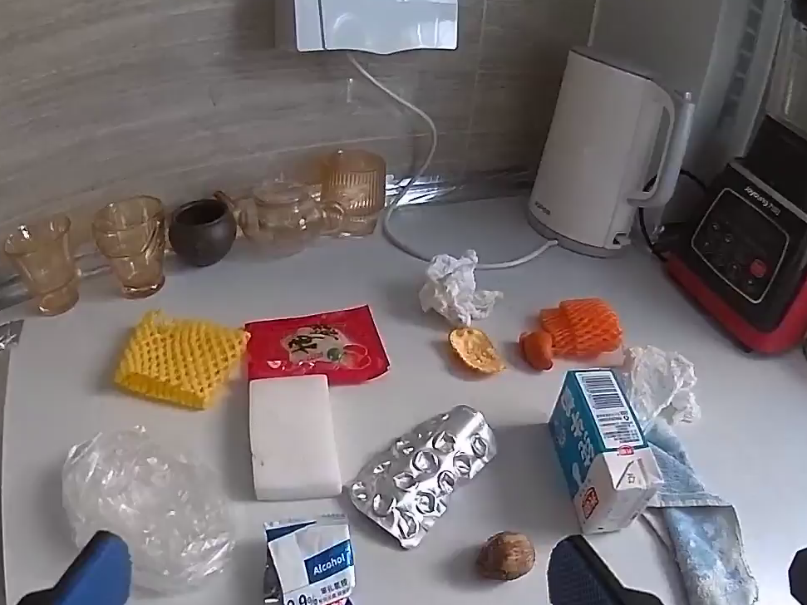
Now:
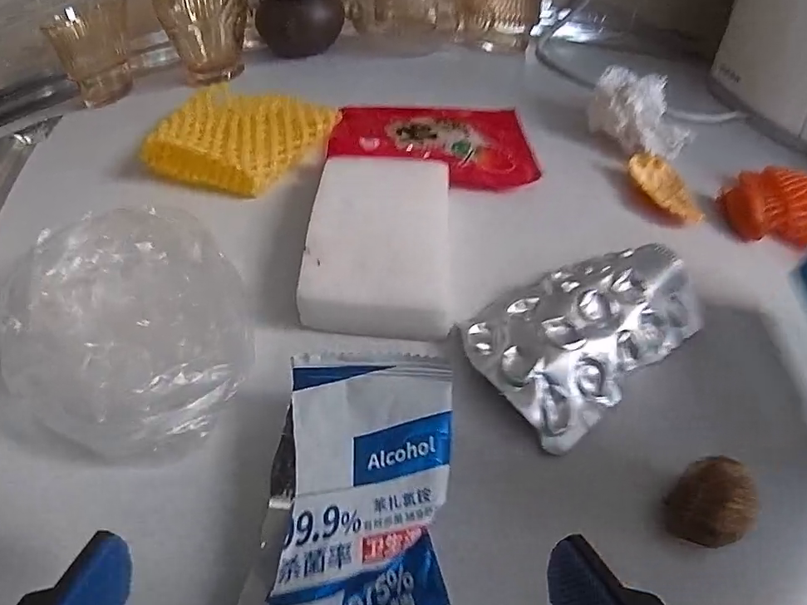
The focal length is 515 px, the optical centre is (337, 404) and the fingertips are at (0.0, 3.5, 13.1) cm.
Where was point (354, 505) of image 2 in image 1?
[312, 593]
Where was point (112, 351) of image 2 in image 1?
[155, 531]
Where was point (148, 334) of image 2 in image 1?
[174, 519]
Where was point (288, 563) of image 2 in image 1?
out of view
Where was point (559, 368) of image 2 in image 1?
[405, 502]
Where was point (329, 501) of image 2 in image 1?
[299, 593]
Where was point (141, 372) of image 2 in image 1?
[178, 543]
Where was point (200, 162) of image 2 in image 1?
[162, 386]
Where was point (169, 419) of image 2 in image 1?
[202, 566]
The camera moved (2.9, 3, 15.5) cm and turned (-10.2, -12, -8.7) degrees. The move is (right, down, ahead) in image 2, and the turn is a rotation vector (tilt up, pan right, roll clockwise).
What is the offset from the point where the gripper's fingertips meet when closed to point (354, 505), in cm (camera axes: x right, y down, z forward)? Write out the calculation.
In image 1: (312, 593)
Lens distortion: too large to triangulate
Depth ≈ 14.6 cm
Right of the camera = (x − centre x) × depth / focal length = (354 − 337) × 14.6 / 515 = 0.5 cm
Down from the camera = (y − centre y) × depth / focal length = (505 − 404) × 14.6 / 515 = 2.9 cm
From the fingertips = (right, down, depth) − fingertips = (0.5, 2.9, 14.6) − (0.0, 3.5, 13.1) = (0.5, -0.6, 1.5) cm
Between the fingers? no
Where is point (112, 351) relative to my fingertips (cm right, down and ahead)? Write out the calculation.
In image 1: (155, 531)
Lens distortion: noticeable, but triangulation still works here
Without the rotation = (155, 531) rotated by (10.2, 12, 8.7) degrees = (263, 414)
Parallax in x = 263 − 112 = 151 px
Pixels from centre = 263 − 337 = -74 px
Depth = (focal length × move right − pixels from centre × move ahead) / parallax = (515 × 2.9 − (-74) × 15.5) / 151 = (1493.5 − (-1147)) / 151 = 2640.5 / 151 = 17.5 cm
Right of the camera ≈ -8.2 cm
Down from the camera ≈ -2.0 cm
From the fingertips = (right, down, depth) − fingertips = (-8.2, -2.0, 17.5) − (0.0, 3.5, 13.1) = (-8.2, -5.5, 4.4) cm
Between the fingers? no
